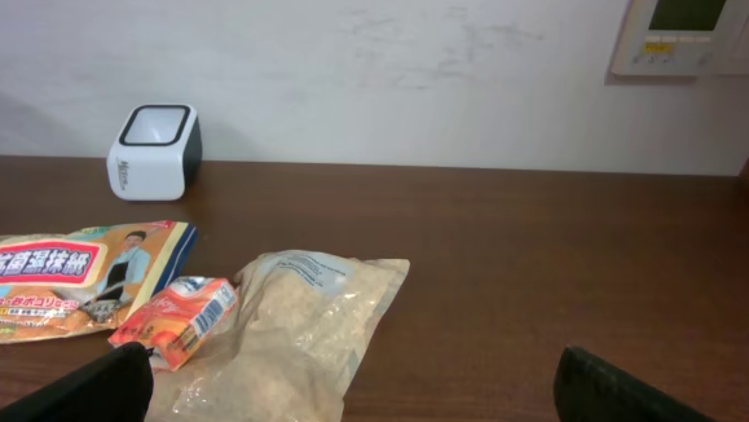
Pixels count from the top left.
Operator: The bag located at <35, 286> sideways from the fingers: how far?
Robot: 250mm left
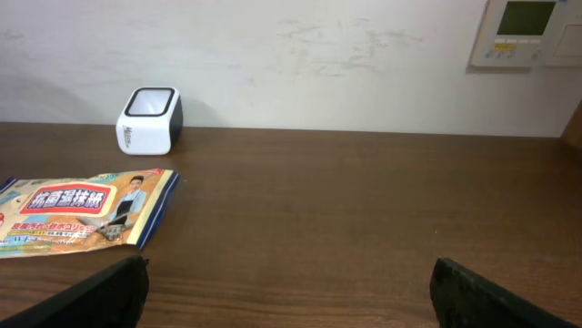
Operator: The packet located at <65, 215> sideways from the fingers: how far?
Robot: 250mm left
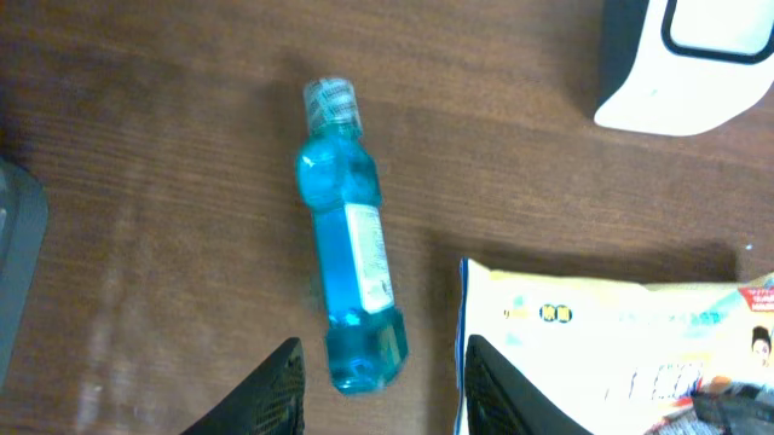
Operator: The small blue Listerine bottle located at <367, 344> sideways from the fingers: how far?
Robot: 9mm left
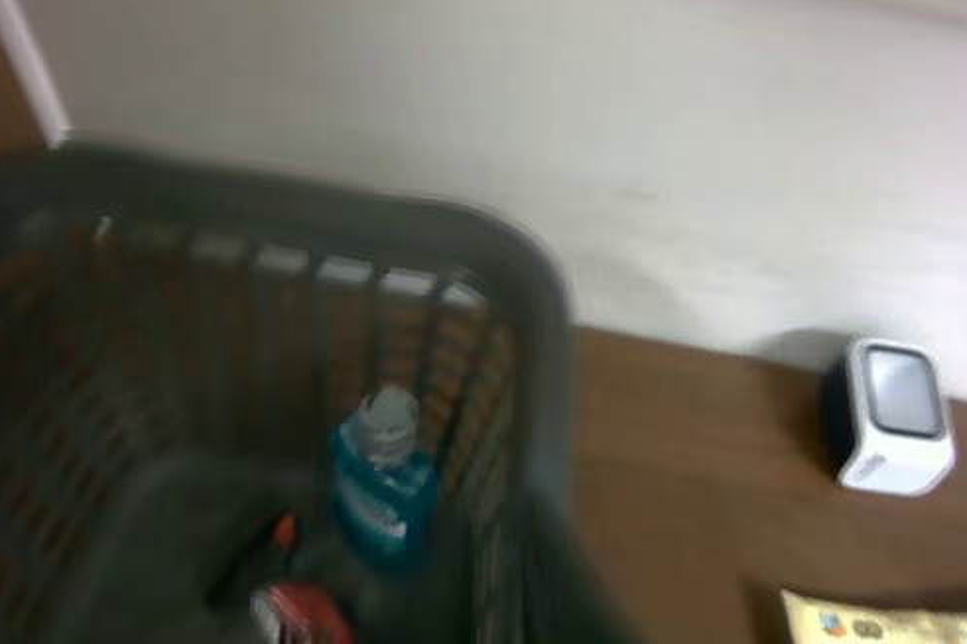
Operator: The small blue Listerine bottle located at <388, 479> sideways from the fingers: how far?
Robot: 62mm left
